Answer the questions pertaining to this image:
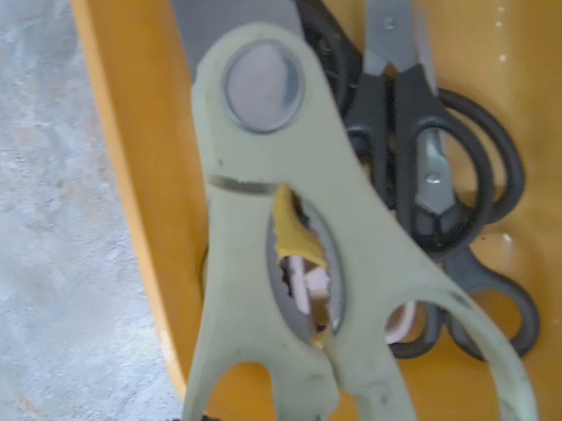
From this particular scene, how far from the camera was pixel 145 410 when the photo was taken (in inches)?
9.51

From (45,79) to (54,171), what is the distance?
0.153ft

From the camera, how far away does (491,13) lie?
182mm

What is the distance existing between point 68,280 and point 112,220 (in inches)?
1.92

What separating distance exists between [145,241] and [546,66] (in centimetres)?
16.2

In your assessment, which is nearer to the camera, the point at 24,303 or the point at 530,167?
the point at 530,167

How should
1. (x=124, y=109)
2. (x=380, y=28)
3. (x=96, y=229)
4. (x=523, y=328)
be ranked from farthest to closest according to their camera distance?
(x=96, y=229) > (x=523, y=328) > (x=380, y=28) > (x=124, y=109)

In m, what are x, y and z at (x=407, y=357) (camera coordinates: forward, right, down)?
(0.199, 0.053, 0.061)

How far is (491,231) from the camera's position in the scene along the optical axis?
20.6 centimetres

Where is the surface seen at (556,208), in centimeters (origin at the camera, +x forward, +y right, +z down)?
(18.5, 10.3, -0.1)

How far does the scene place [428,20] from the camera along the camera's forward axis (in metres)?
0.18

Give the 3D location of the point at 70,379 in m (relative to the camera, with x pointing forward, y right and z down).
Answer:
(0.238, -0.136, 0.102)

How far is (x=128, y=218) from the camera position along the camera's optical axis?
5.54 inches

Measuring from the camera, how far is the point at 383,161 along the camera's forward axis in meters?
0.18

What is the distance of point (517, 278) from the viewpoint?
20.6cm

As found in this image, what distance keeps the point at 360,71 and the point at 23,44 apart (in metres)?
0.17

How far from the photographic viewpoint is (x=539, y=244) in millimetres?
198

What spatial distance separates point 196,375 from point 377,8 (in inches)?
5.76

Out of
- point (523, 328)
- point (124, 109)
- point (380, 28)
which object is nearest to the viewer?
point (124, 109)

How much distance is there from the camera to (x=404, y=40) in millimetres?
170

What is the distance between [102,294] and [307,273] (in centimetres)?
12.2

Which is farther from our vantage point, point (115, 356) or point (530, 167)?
point (115, 356)
